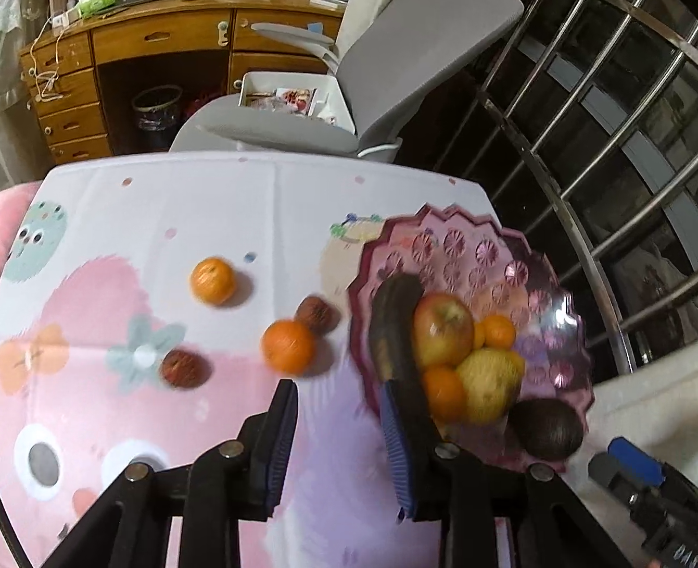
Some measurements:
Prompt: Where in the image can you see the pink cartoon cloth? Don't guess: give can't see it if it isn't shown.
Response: <129, 426>

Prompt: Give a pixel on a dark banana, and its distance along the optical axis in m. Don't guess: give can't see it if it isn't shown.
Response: <390, 321>, 0.219m

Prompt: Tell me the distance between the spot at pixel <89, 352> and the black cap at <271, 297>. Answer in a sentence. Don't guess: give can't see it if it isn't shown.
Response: can't see it

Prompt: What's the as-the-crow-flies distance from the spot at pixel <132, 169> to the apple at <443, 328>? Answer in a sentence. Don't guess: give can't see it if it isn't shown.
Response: I get 0.397m.

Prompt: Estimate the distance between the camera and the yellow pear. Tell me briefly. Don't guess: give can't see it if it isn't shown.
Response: Approximately 0.228m.

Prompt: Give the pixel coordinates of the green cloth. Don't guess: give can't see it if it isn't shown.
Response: can't see it

